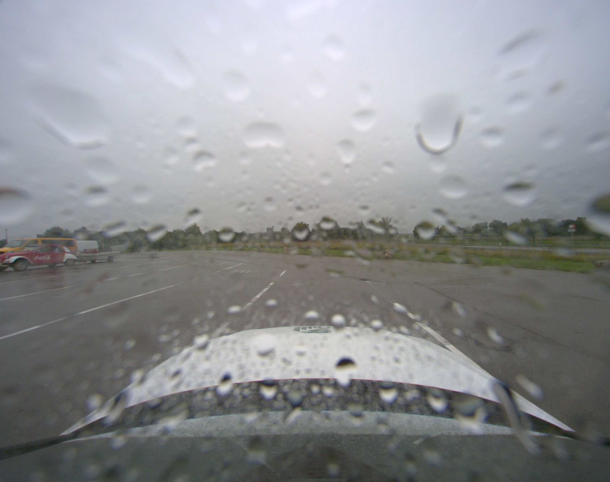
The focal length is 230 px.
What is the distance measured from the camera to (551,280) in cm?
705

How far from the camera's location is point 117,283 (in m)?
9.04

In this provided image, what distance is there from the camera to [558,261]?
10.4m

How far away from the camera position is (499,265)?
10.7m

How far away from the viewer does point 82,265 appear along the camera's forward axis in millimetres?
16667

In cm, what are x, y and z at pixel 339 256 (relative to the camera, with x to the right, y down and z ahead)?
(241, 132, 1816)

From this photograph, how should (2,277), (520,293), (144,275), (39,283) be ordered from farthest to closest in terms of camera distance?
1. (39,283)
2. (2,277)
3. (144,275)
4. (520,293)

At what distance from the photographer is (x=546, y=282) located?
273 inches

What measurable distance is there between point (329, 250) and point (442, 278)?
13801mm

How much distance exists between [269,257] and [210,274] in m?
8.68

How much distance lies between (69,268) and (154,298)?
47.1 feet

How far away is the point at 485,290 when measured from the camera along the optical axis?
21.1 ft

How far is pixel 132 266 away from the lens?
15.0 m

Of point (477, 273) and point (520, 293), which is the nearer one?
point (520, 293)

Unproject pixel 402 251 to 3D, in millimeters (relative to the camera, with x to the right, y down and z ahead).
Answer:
(7090, 894, 17383)

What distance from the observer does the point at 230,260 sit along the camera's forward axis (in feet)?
59.4

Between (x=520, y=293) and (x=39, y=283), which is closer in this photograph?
(x=520, y=293)

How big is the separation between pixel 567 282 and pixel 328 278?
24.2 ft

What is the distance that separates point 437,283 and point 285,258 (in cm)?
1245

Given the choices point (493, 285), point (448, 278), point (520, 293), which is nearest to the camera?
point (520, 293)

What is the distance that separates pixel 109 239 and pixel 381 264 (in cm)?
9499

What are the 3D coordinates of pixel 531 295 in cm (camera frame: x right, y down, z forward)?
(553, 136, 568)

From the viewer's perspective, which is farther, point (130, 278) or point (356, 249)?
point (356, 249)
